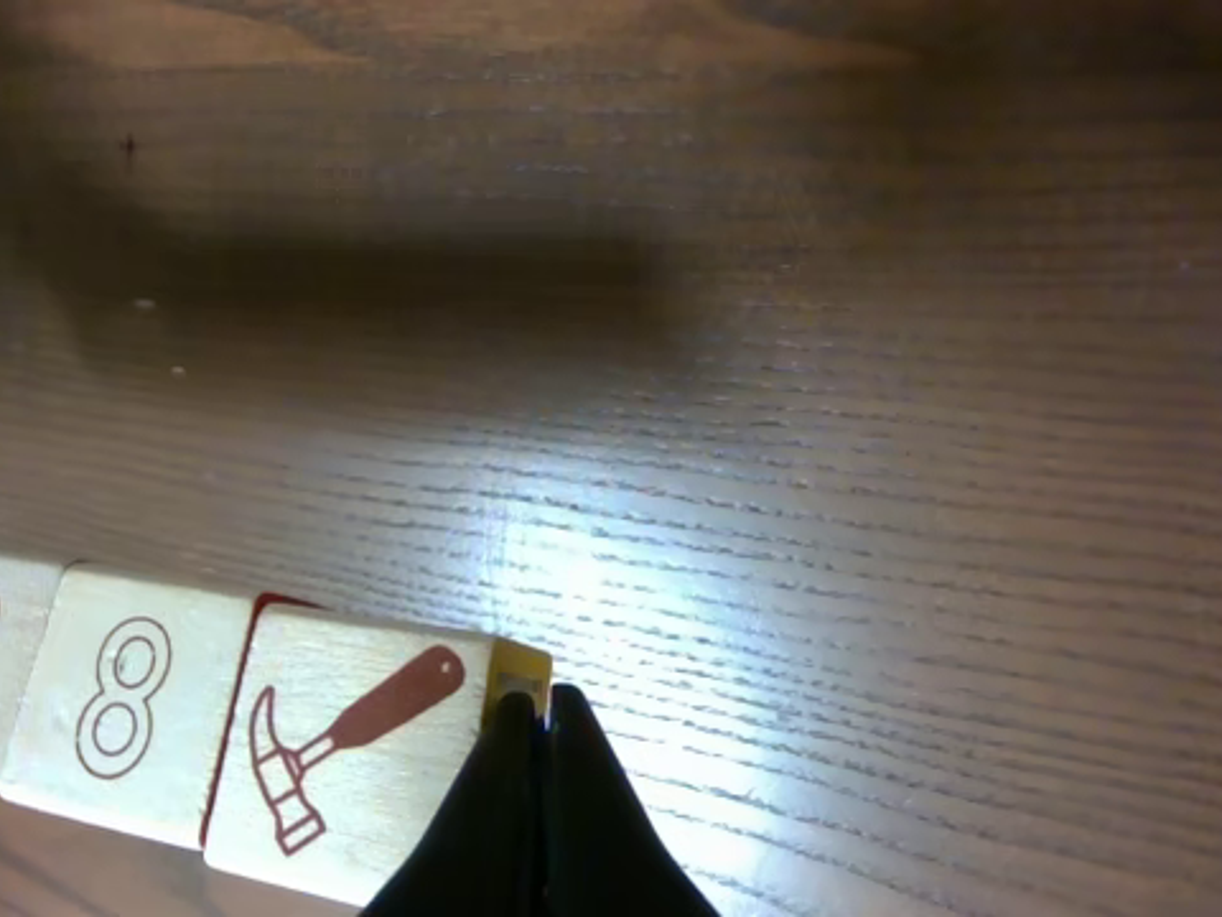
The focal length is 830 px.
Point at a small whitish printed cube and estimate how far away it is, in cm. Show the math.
Location: (128, 699)
Edge pixels: (97, 824), (153, 581)
Apparent size = √((153 − 97)² + (824 − 581)²) = 249 px
Physical size ≈ 3.1 cm
Depth = focal length × physical size / apparent size = 830 × 3.1 / 249 = 10.3 cm
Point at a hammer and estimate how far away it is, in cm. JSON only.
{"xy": [428, 678], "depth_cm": 9.9}
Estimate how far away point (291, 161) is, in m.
0.175
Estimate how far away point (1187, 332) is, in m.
0.135
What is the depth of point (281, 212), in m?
0.178
